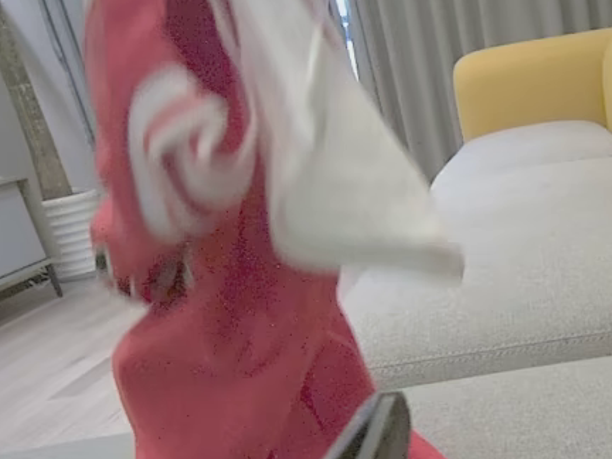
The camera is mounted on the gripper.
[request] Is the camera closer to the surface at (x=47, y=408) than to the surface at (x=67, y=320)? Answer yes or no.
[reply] Yes.
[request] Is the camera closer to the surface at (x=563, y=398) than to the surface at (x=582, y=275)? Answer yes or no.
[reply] Yes.
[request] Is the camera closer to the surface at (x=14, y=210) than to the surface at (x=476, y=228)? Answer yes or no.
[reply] No.
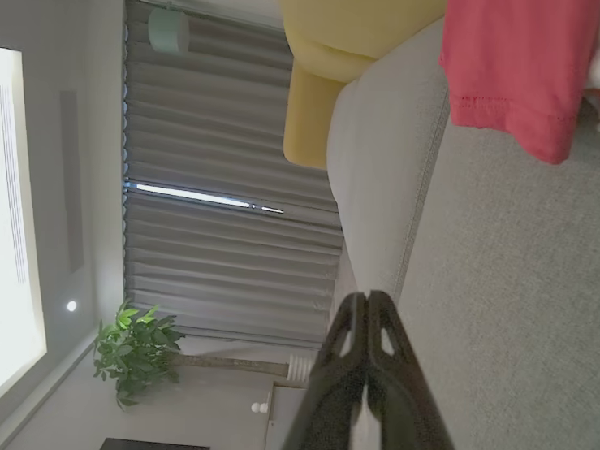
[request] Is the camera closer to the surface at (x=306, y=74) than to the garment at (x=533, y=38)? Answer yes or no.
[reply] No.
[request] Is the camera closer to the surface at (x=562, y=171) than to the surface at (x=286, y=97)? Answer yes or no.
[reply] Yes.
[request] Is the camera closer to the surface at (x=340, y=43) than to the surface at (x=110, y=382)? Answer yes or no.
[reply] Yes.
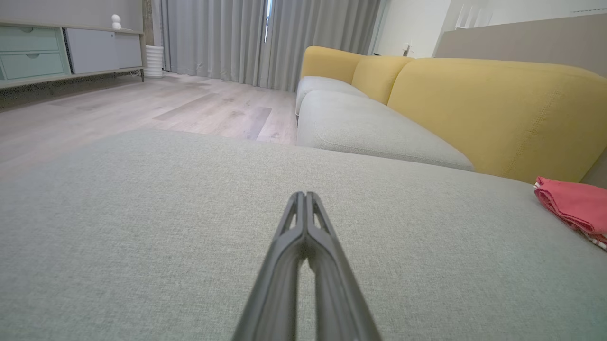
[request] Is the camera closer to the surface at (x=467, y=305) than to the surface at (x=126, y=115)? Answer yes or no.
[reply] Yes.
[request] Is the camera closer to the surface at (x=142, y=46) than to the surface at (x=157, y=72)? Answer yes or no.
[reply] Yes.
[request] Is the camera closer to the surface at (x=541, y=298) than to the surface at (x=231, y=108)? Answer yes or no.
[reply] Yes.
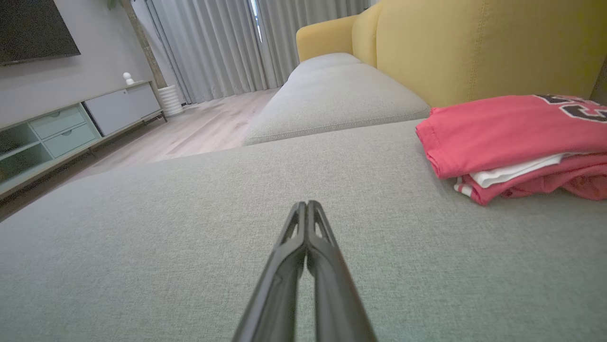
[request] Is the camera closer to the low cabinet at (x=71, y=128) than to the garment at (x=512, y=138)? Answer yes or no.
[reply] No.
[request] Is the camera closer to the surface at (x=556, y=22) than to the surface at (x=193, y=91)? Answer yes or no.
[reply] Yes.
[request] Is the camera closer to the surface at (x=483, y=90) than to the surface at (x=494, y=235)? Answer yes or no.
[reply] No.
